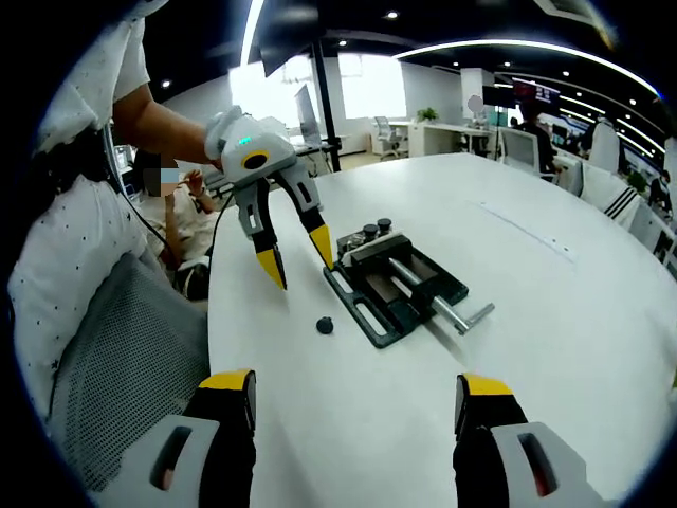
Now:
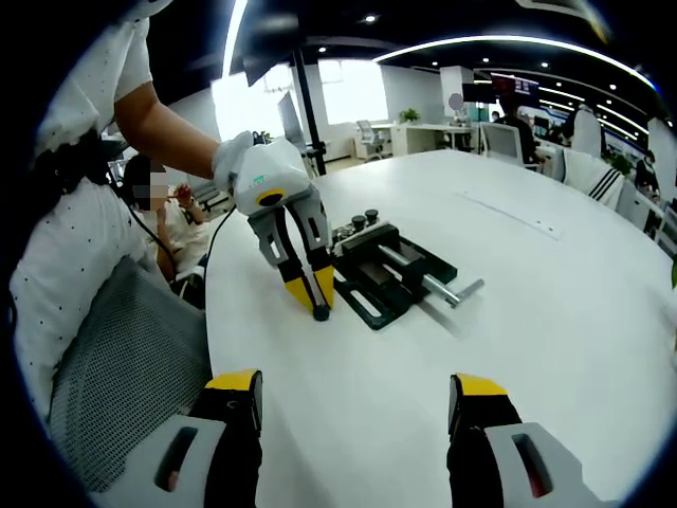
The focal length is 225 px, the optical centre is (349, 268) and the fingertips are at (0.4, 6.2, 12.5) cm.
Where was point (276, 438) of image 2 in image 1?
[273, 441]
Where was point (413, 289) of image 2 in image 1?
[421, 309]
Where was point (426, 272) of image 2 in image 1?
[437, 293]
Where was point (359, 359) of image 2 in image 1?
[361, 375]
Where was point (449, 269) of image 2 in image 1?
[460, 288]
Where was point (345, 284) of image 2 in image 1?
[351, 295]
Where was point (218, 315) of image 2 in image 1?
[220, 314]
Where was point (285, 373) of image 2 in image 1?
[284, 377]
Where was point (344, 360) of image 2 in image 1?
[345, 376]
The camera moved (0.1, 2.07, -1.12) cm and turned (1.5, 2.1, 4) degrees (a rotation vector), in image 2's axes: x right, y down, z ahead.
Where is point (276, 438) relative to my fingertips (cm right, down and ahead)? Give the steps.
In image 1: (273, 441)
Lens distortion: too large to triangulate
Estimated depth: about 14.6 cm
Right of the camera: about -6.3 cm
Down from the camera: about 14.7 cm
From the fingertips = (right, down, depth) - fingertips = (-6.3, 14.7, 14.6) - (0.4, 6.2, 12.5) = (-6.7, 8.5, 2.1) cm
Between the fingers? no
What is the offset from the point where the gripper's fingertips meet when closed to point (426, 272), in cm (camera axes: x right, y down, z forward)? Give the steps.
In image 1: (437, 293)
Lens distortion: small
Without the rotation = (437, 293) rotated by (-1.5, -2.1, -4) degrees = (430, 293)
Parallax in y = 293 - 272 = 21 px
Pixels from centre = 293 - 268 = 25 px
Depth = (focal length * move down - pixels from centre * move ahead) / parallax = (225 * 2.07 - 25 * (-1.12)) / 21 = (465.75 - (-28)) / 21 = 493.75 / 21 = 23.5 cm
Right of the camera: about 8.4 cm
Down from the camera: about 0.5 cm
From the fingertips = (right, down, depth) - fingertips = (8.4, 0.5, 23.5) - (0.4, 6.2, 12.5) = (8.0, -5.7, 11.0) cm
Between the fingers? no
